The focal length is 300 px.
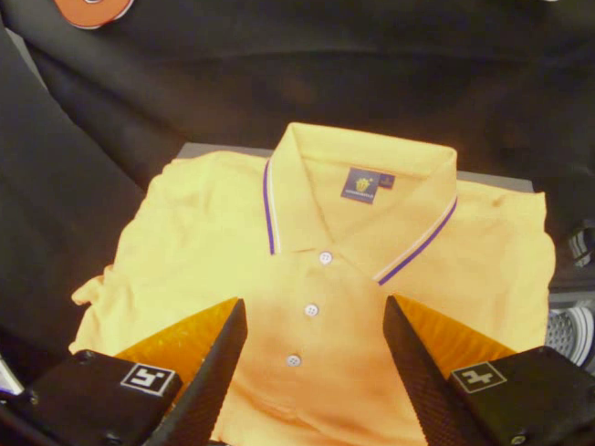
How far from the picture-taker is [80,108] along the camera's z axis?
600mm

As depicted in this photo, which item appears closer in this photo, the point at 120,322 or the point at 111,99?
the point at 120,322

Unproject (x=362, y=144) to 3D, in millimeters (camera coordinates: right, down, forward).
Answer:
(57, -79, 250)

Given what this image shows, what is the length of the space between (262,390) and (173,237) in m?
0.164

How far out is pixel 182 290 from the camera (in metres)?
0.226

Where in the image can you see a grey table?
[493, 180]

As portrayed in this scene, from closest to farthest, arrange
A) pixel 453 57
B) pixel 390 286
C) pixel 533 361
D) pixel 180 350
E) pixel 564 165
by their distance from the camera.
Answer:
1. pixel 533 361
2. pixel 180 350
3. pixel 390 286
4. pixel 453 57
5. pixel 564 165

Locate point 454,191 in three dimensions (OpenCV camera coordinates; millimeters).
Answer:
(121, -27, 209)

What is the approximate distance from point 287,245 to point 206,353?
0.141 meters

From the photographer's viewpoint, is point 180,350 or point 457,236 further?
point 457,236

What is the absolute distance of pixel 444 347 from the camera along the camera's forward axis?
0.093m

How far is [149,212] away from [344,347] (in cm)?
22.3

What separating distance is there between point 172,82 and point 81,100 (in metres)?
0.306

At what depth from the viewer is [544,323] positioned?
0.158 metres

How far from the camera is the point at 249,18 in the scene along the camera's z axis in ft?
1.283

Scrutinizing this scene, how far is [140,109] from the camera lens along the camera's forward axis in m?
0.640

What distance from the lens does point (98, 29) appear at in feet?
1.286

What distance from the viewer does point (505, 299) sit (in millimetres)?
177
